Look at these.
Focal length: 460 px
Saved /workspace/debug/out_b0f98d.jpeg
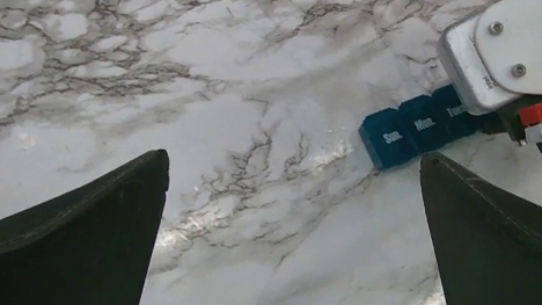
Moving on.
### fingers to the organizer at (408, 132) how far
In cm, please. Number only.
18.6

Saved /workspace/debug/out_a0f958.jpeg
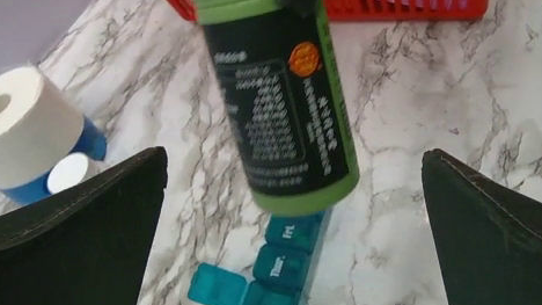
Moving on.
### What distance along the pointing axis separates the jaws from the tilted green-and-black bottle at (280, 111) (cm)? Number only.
2.6

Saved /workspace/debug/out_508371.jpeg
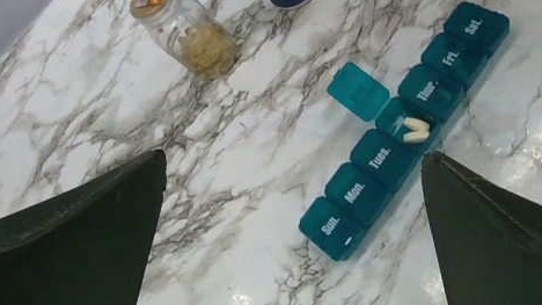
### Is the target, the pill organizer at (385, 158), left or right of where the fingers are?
right

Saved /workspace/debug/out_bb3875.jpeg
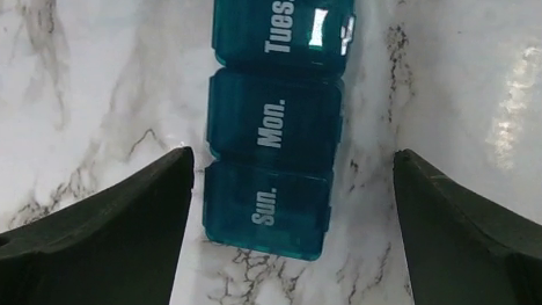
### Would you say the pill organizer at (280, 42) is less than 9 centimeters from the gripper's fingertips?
Yes.

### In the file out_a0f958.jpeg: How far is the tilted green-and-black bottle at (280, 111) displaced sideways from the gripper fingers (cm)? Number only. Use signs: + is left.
+0.5

